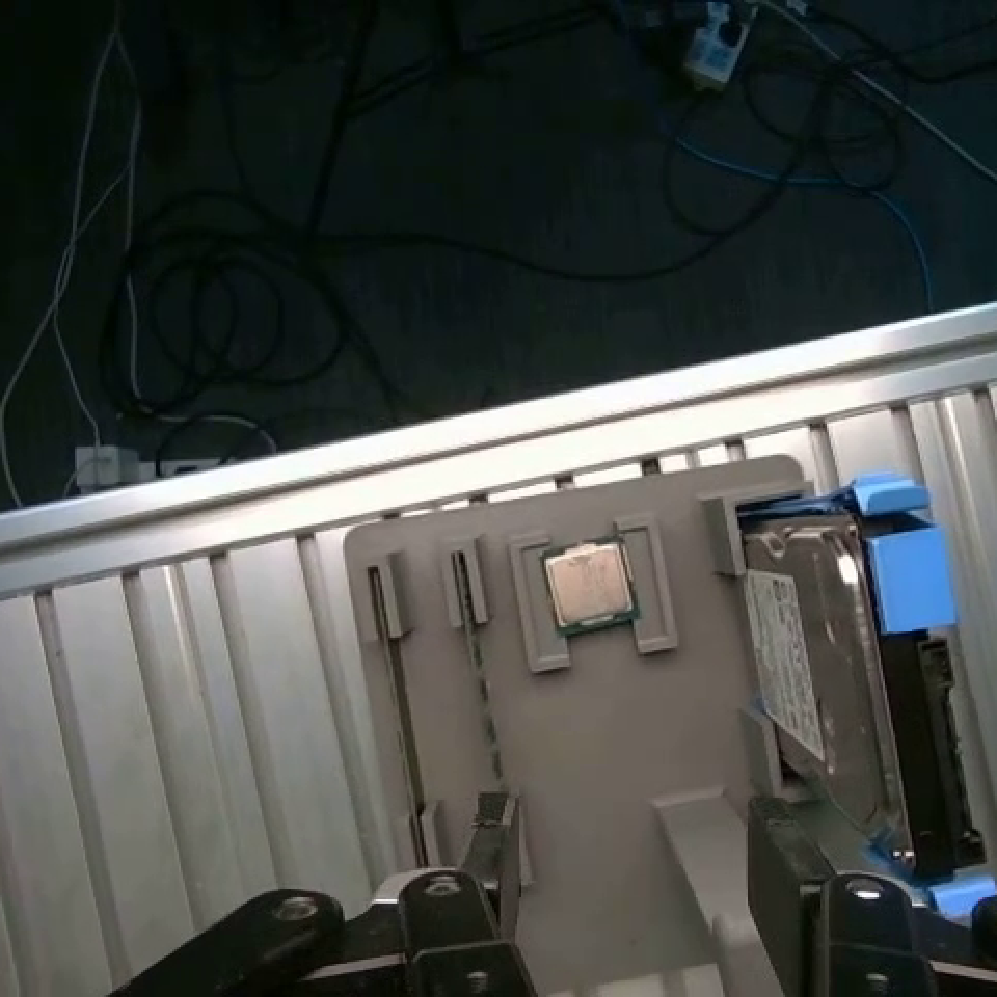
Input: Does the processor chip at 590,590 measure less than 3 in in width? (Y/N)
Output: Y
Input: Where the grey parts tray at 605,721 currently is, that's where the processor chip at 590,590 should go; what's the move in the camera's left/right, up/down and forward/back directions?
Output: right 0.3 in / down 2.3 in / forward 0.4 in
